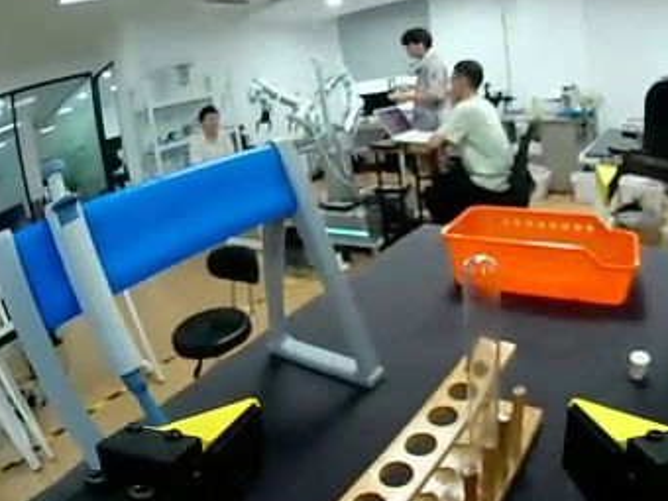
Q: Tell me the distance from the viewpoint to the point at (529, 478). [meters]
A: about 0.3m
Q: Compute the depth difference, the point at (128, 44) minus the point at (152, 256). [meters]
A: about 3.6m
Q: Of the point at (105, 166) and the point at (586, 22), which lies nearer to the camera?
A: the point at (586, 22)
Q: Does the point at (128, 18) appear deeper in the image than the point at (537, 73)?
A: nope
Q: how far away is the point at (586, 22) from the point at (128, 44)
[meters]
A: about 5.3m
